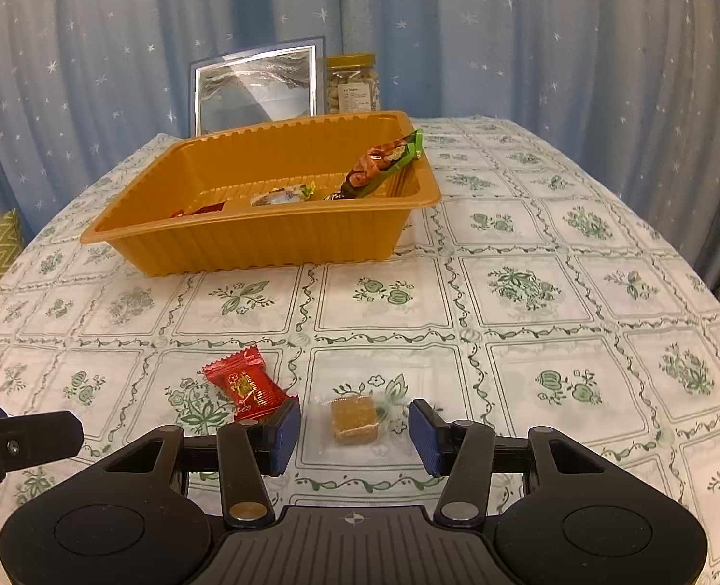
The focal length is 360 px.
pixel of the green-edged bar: (384, 165)
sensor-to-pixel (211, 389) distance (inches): 7.3
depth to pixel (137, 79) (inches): 23.4
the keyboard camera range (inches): Not in this picture
